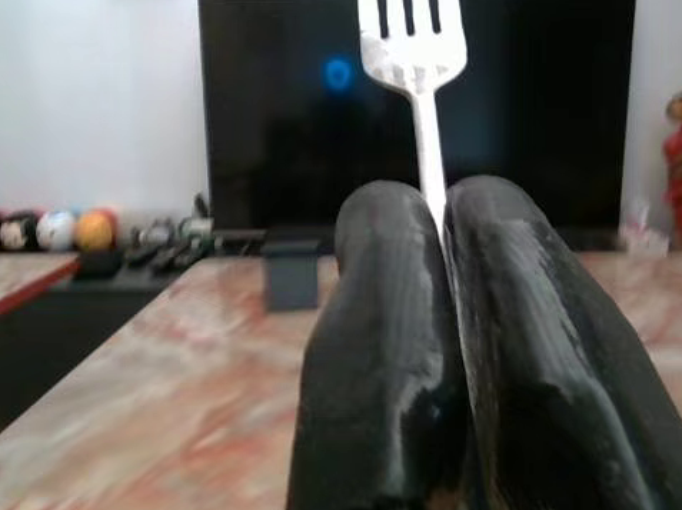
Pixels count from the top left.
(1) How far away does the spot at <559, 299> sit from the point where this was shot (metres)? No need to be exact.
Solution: It's 0.06m away.
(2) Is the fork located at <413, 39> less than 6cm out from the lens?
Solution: No.
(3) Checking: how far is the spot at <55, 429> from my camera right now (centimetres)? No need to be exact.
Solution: Approximately 47cm.
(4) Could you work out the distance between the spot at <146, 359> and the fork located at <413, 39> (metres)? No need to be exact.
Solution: My estimate is 0.53m.
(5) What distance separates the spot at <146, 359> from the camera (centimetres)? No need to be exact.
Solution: Maybe 59cm.
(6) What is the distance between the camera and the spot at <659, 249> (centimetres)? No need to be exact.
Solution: About 144cm.
